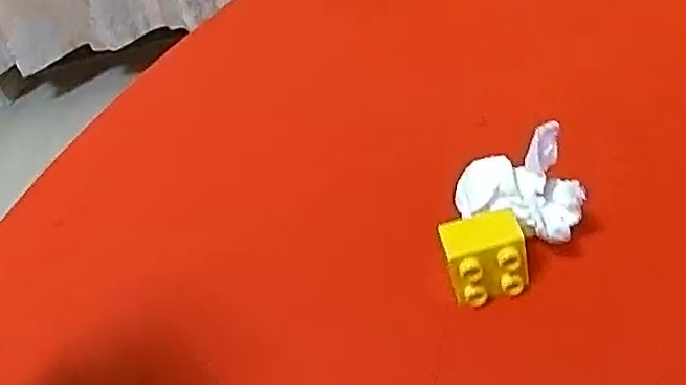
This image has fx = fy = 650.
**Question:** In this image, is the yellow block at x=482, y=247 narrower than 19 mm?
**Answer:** No.

